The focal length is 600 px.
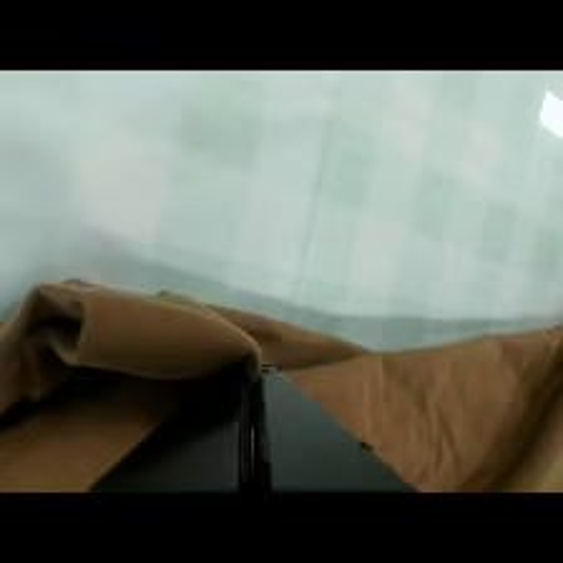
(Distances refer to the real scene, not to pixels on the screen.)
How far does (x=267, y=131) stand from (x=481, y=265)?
20.0cm

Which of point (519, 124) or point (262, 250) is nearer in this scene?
point (262, 250)

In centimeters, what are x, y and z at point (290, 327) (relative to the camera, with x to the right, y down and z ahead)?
(1.3, 1.7, 28.2)

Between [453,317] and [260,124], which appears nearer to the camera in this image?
[260,124]

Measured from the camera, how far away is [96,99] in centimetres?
22.0

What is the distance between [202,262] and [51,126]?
82 mm

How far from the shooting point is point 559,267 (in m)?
0.47

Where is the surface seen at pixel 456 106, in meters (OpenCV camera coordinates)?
(0.114, -0.109, 0.356)

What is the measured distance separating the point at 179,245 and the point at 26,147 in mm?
71

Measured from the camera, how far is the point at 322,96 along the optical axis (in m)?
0.29

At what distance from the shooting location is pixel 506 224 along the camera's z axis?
414mm

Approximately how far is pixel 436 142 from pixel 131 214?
0.650 feet

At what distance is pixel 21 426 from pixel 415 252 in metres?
0.24

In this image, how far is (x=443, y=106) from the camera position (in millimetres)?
349

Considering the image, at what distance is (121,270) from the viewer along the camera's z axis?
9.30 inches

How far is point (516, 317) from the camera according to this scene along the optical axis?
17.36 inches

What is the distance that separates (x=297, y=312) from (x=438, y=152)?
0.14 meters

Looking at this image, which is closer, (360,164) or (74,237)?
(74,237)

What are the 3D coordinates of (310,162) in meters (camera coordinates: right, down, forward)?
(0.023, -0.062, 0.291)

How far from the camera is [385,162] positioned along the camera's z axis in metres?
0.33

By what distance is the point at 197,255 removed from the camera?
0.26 metres
